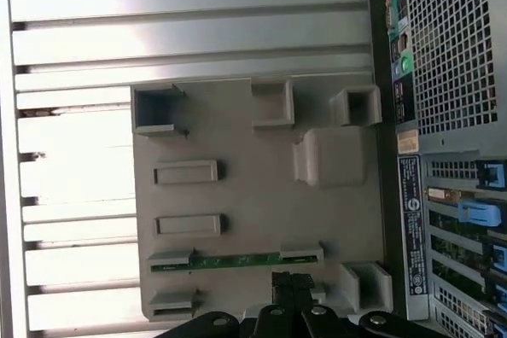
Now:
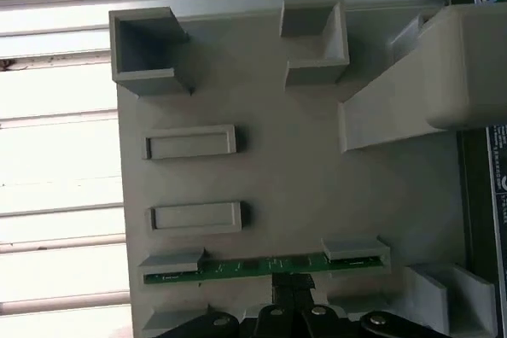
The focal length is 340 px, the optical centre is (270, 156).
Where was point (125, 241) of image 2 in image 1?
[136, 241]
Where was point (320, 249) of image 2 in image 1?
[277, 250]
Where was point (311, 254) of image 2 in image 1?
[270, 253]
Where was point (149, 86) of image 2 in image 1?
[156, 134]
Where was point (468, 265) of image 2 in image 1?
[384, 262]
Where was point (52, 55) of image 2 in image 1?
[85, 104]
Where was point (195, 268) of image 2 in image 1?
[187, 261]
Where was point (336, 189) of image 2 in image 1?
[290, 207]
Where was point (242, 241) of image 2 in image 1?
[221, 243]
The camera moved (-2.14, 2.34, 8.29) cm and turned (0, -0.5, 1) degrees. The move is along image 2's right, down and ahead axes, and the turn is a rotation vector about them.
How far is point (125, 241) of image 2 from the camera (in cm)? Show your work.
Same point in image 1: (136, 241)
Lens distortion: small
Without the rotation = (136, 241) rotated by (0, 0.5, -1) degrees = (141, 243)
Disparity in x = 141 − 125 = 16 px
Pixels from centre = 141 − 270 = -129 px
Depth = (focal length × move right − pixels from centre × move ahead) / disparity = (340 × (-2.14) − (-129) × 8.29) / 16 = (-727.6 − (-1069.41)) / 16 = 341.81 / 16 = 21.4 cm
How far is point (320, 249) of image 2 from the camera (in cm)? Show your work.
Same point in image 1: (277, 250)
Lens distortion: small
Without the rotation = (277, 250) rotated by (0, 0.5, -1) degrees = (282, 250)
Disparity in x = 282 − 320 = -38 px
Pixels from centre = 282 − 270 = 12 px
Depth = (focal length × move right − pixels from centre × move ahead) / disparity = (340 × (-2.14) − 12 × 8.29) / (-38) = (-727.6 − 99.48) / (-38) = -827.08 / (-38) = 21.8 cm
